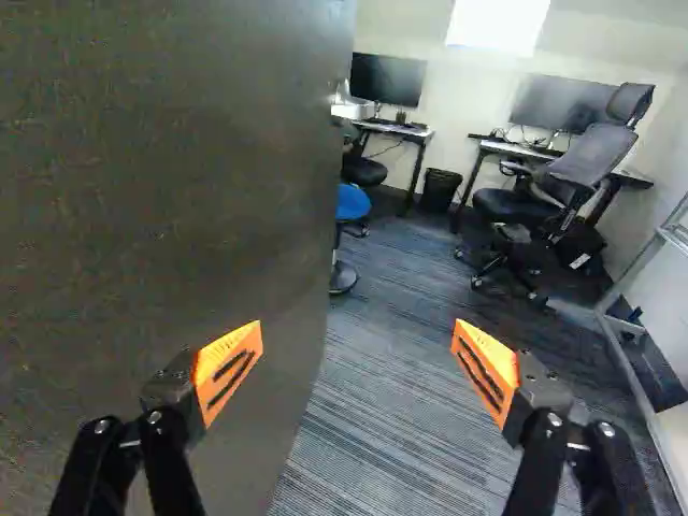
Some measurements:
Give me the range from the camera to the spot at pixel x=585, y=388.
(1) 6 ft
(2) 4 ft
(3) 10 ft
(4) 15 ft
2
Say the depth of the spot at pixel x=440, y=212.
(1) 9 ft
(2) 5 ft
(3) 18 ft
1
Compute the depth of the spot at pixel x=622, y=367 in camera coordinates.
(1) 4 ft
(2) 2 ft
1
